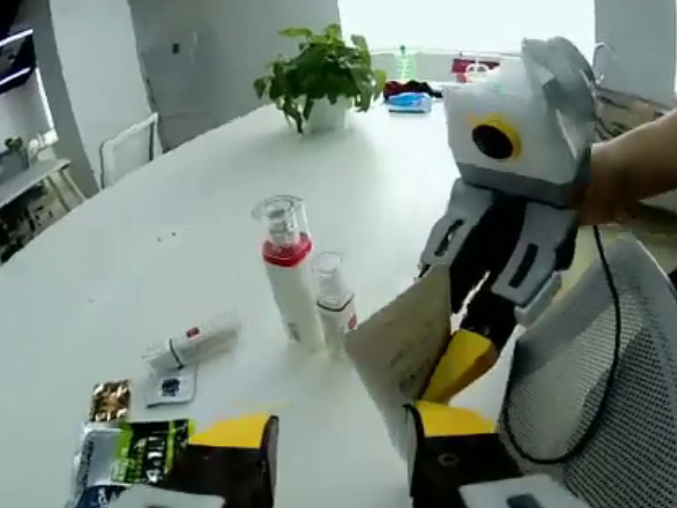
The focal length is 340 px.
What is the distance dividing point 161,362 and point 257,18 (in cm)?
284.7

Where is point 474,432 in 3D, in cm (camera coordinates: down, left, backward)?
(5.0, -3.8, -8.1)

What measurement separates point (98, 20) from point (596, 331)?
10.638ft

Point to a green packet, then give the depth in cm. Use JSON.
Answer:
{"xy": [133, 453], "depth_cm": 25.7}

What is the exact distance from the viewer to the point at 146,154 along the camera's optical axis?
130.0 cm

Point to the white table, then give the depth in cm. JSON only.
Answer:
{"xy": [124, 268], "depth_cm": 53.7}

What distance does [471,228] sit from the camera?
0.616 ft

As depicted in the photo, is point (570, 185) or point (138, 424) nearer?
point (570, 185)

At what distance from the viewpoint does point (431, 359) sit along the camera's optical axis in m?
0.15

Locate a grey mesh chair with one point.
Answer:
(611, 398)

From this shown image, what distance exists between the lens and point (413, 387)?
14.8 cm

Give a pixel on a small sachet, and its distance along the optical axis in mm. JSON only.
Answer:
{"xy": [169, 385], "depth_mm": 330}

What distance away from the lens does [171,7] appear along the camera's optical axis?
2412mm

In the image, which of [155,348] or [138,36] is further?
[138,36]

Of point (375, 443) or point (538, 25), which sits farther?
point (538, 25)

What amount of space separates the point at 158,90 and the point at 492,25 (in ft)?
10.72

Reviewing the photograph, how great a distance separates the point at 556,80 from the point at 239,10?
120.00 inches

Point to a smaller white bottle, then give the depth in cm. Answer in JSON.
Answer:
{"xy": [335, 301], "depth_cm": 29.0}

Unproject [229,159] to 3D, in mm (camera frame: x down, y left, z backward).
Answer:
(-271, 311, -922)

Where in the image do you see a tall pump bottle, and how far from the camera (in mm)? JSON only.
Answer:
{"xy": [284, 271], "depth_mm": 296}

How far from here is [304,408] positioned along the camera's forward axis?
305mm

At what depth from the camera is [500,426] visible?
0.27m

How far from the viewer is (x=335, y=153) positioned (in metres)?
0.84
